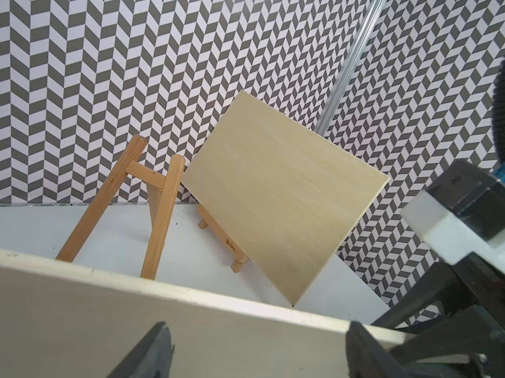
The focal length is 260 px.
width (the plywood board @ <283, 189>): 244 mm
